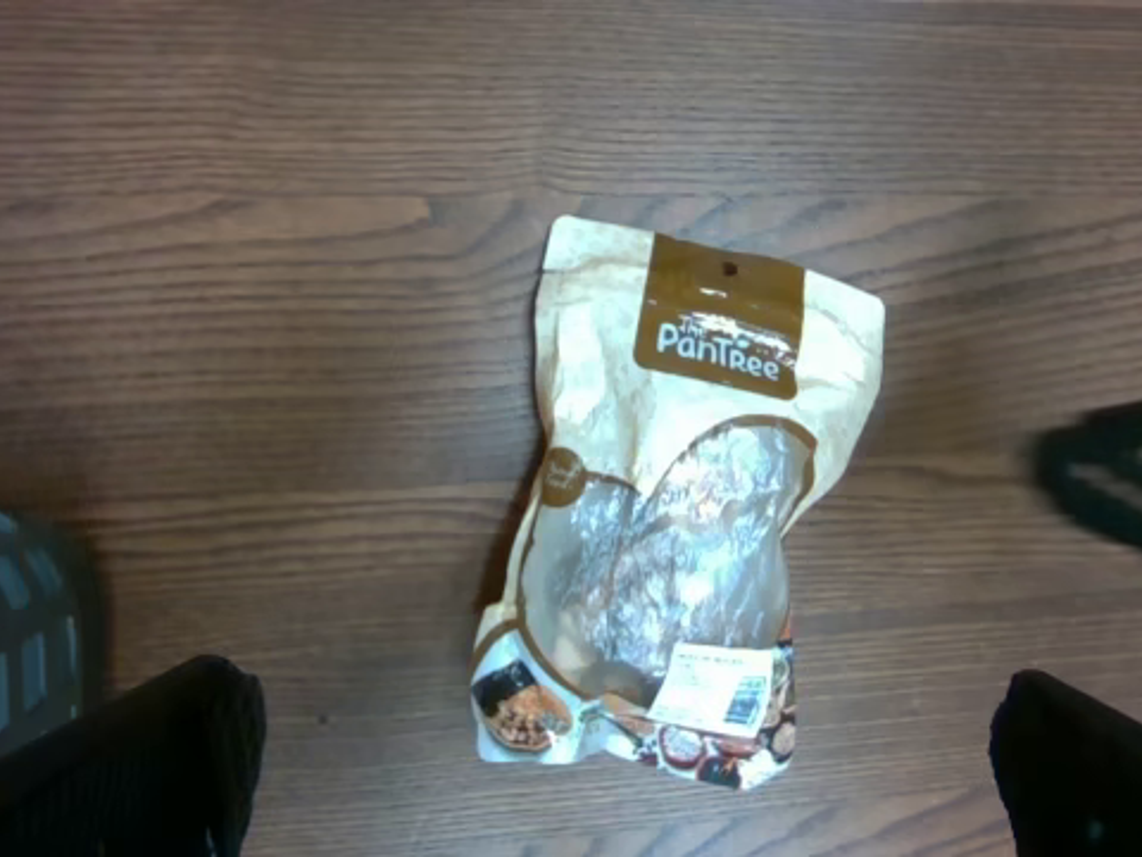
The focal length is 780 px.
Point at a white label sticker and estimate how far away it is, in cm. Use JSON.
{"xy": [717, 689], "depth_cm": 31.3}
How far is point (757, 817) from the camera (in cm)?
35.7
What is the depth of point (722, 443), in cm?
30.9
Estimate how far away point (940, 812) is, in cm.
37.2
